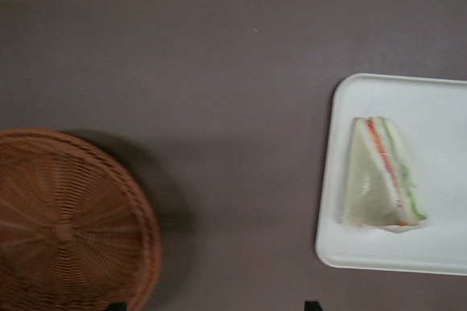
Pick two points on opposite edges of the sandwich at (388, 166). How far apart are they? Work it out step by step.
Real size ≈ 14.1 cm
Opposite edges: (384, 228), (391, 121)
Apparent size = √((391 − 384)² + (228 − 121)²) = 107 px
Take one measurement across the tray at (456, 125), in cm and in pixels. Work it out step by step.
Real size ≈ 27.0 cm
Opposite edges: (414, 271), (426, 79)
Apparent size = √((426 − 414)² + (271 − 79)²) = 192 px
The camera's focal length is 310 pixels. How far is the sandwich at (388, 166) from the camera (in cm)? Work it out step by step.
Depth = focal length × real size / apparent size = 310 × 14.1 / 107 = 40.9 cm
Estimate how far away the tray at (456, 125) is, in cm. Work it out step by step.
Depth = focal length × real size / apparent size = 310 × 27.0 / 192 = 43.6 cm
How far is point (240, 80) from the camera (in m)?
0.398
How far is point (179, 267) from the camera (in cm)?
46.2
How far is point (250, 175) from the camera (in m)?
0.428
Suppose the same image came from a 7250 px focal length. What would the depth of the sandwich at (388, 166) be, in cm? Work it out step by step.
Depth = focal length × real size / apparent size = 7250 × 14.1 / 107 = 955.4 cm
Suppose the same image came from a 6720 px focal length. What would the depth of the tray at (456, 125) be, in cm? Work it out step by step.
Depth = focal length × real size / apparent size = 6720 × 27.0 / 192 = 945.0 cm
